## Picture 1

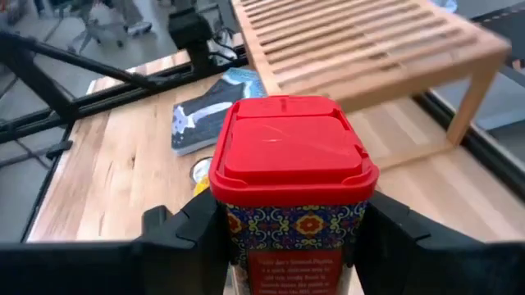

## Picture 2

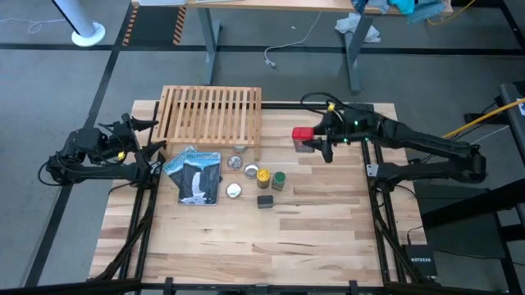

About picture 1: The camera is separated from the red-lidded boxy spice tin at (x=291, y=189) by 68 mm.
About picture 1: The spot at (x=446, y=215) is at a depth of 332 mm.
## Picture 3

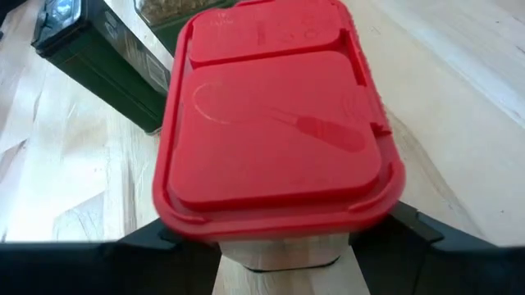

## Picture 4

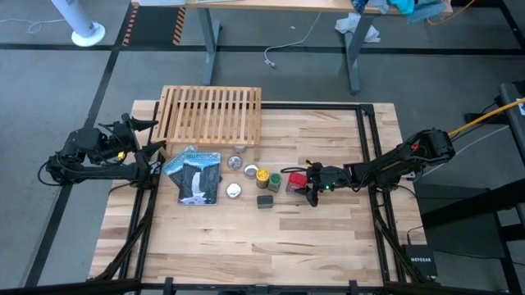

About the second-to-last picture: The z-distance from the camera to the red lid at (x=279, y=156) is 55 mm.
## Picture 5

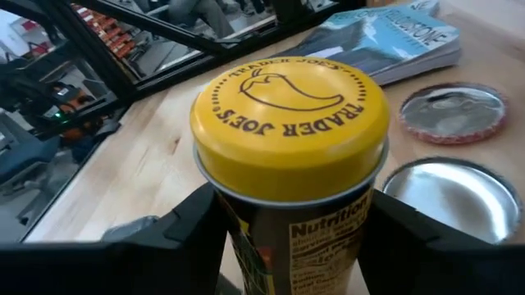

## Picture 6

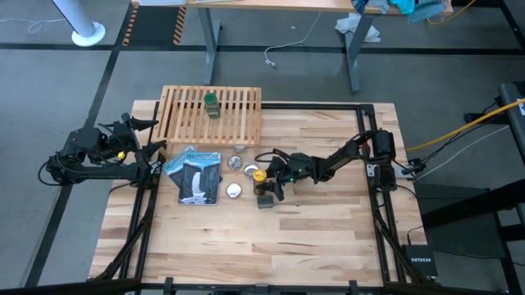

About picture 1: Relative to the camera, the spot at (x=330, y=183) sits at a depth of 69 mm.
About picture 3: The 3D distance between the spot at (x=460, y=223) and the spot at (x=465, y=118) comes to 45 mm.
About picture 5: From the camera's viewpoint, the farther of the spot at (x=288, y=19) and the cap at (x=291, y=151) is the spot at (x=288, y=19).
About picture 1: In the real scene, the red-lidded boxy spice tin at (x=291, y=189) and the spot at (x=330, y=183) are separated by 10 mm, point to point.
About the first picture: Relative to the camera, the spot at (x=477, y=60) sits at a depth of 275 mm.
